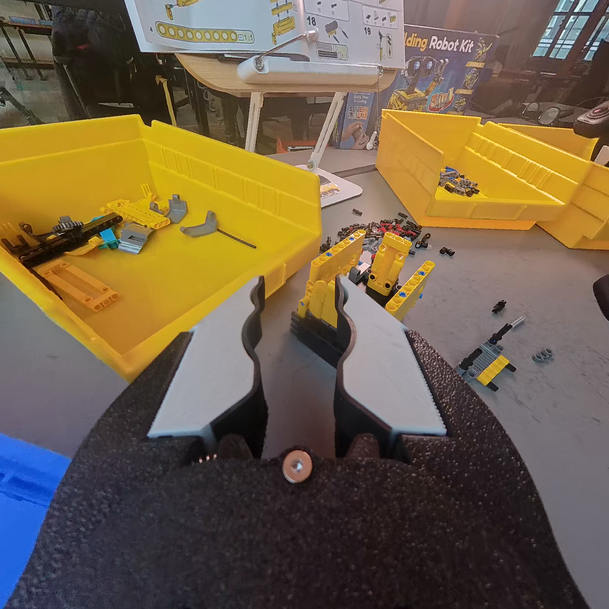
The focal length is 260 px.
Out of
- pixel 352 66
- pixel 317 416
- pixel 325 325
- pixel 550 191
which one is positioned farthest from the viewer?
pixel 550 191

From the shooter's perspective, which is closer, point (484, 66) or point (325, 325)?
point (325, 325)

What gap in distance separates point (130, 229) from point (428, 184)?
15.17 inches

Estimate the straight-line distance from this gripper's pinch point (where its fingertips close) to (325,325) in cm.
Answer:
6.3

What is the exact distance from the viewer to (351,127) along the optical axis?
2.030 ft

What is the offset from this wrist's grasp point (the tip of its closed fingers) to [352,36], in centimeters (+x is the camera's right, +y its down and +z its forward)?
(6.1, -32.6, 17.3)

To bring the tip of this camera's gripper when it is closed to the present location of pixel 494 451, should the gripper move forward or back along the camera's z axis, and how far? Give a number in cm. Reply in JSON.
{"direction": "back", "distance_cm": 9.4}

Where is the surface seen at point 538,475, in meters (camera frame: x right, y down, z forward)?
(0.153, 0.112, 0.167)

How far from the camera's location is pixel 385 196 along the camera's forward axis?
467 millimetres

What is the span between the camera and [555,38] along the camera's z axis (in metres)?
1.056

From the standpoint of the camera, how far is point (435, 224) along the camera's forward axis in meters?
0.391

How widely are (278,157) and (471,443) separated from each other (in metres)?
0.633

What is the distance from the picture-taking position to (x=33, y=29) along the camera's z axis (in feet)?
10.745

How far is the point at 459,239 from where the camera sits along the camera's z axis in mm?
379

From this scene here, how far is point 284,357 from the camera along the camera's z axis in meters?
0.215

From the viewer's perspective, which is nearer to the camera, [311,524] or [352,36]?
[311,524]

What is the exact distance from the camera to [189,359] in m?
0.082

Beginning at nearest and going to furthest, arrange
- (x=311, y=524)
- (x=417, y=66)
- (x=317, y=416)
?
(x=311, y=524), (x=317, y=416), (x=417, y=66)

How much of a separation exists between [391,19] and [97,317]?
1.706 feet

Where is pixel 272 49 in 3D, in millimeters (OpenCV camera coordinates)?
(-32, -262, 263)

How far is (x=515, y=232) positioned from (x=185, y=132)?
49.4cm

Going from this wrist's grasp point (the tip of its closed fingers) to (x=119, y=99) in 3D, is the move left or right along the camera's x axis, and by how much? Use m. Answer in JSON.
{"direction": "left", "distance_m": 1.260}

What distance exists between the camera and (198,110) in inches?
64.54

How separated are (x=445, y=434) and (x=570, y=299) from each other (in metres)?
0.365

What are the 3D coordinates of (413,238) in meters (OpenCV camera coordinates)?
(0.154, -0.094, 0.362)

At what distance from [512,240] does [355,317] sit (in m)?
0.420

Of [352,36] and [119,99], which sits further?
[119,99]
